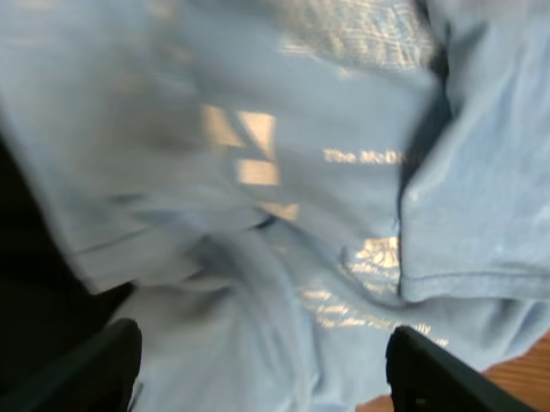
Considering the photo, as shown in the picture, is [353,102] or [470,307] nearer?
[353,102]

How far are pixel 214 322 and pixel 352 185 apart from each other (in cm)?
11.3

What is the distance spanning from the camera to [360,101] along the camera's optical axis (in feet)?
0.681

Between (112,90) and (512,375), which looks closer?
(112,90)

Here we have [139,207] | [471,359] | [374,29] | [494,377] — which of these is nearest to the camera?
[374,29]

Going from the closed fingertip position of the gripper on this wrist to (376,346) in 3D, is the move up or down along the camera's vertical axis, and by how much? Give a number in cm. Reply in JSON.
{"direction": "down", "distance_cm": 5.4}

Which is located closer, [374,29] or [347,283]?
[374,29]

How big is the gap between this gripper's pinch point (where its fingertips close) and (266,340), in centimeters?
13.7

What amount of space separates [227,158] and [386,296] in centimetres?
12.6

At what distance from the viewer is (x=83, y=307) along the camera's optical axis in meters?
0.214

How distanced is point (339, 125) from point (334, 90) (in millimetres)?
19

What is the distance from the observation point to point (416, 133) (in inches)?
8.40

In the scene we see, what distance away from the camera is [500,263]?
0.776 ft

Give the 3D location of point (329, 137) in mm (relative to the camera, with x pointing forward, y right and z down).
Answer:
(211, 31, -39)

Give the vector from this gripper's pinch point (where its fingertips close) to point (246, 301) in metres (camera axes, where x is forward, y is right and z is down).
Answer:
(0.123, -0.013, 0.022)

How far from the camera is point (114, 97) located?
18.9 centimetres

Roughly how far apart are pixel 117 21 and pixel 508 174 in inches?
8.98

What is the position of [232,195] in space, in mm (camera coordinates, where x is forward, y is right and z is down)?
(193, -22, -6)

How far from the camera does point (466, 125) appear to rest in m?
0.203

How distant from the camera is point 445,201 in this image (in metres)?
0.222

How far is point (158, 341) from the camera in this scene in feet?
0.719

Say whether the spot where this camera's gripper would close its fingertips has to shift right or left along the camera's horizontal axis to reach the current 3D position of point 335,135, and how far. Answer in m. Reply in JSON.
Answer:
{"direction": "right", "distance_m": 0.037}

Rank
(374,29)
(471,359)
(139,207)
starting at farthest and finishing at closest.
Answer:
(471,359) → (139,207) → (374,29)

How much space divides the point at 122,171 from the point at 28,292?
95 mm

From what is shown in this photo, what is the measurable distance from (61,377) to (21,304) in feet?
0.642

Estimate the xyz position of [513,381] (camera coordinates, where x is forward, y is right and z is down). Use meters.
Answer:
(0.286, 0.183, 0.135)

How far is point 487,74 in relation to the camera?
0.626 feet
